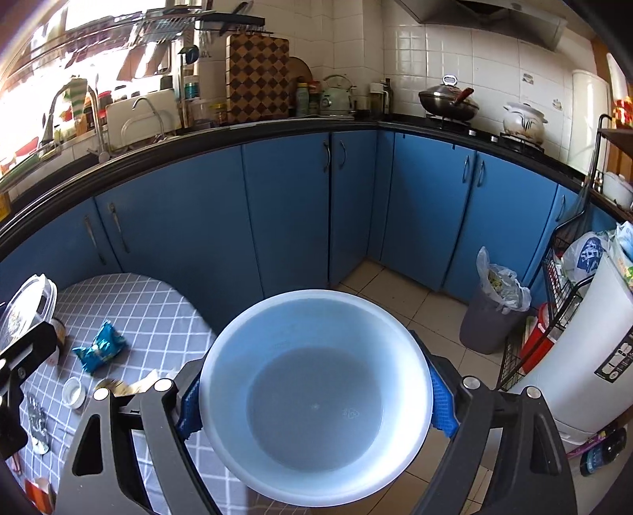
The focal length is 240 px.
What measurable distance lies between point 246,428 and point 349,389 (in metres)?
0.053

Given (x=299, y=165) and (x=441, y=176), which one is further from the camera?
(x=441, y=176)

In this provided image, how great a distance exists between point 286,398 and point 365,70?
5.192ft

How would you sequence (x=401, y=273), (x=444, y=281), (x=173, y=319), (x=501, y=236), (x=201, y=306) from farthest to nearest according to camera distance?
(x=401, y=273)
(x=444, y=281)
(x=501, y=236)
(x=201, y=306)
(x=173, y=319)

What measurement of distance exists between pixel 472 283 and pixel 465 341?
283 millimetres

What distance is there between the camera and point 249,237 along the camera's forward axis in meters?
0.684

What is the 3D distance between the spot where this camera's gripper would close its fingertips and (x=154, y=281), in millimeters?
318

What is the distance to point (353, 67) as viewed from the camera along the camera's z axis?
1065mm

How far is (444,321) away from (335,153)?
2.898ft

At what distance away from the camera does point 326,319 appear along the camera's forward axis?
0.355ft

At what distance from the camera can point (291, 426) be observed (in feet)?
0.318

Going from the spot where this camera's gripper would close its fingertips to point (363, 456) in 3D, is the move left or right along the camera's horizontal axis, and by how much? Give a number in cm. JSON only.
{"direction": "right", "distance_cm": 2.0}

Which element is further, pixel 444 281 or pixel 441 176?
pixel 444 281

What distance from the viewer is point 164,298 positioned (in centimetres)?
29.3

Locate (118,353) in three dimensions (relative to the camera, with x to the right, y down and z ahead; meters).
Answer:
(-0.241, 0.103, 0.212)

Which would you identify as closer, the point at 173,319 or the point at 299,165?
the point at 173,319

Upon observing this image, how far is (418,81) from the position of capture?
3.572ft

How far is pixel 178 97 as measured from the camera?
0.685m

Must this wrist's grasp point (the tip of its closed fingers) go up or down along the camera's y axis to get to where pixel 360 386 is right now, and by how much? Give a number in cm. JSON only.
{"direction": "down", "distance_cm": 2.0}

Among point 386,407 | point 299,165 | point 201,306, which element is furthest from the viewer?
point 299,165

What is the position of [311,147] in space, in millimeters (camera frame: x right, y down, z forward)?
(-14, -394, 719)

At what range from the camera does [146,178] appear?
0.389 meters

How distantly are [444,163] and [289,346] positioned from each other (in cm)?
101.7

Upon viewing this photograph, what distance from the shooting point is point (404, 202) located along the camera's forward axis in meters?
1.060

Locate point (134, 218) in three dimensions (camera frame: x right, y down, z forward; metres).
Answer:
(-0.382, -0.106, 0.401)

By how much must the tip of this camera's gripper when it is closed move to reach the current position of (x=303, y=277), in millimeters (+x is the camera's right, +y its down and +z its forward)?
(-50, -1, 851)

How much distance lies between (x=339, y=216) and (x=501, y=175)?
0.711m
